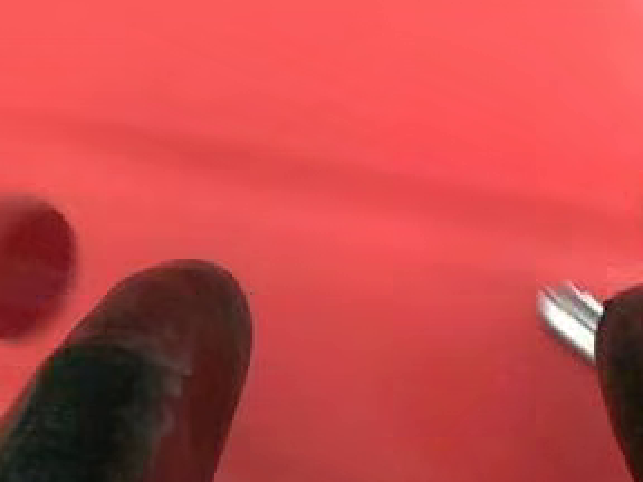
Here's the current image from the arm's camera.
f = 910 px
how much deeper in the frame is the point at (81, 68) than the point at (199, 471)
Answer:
Approximately 4.3in.
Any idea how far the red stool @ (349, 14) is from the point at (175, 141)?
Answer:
Approximately 1.6in.
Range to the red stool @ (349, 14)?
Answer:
Approximately 6.4in.
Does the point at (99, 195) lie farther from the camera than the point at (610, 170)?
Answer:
Yes.
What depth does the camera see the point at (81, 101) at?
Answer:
Approximately 7.2in.
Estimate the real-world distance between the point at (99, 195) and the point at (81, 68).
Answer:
Approximately 1.1in.
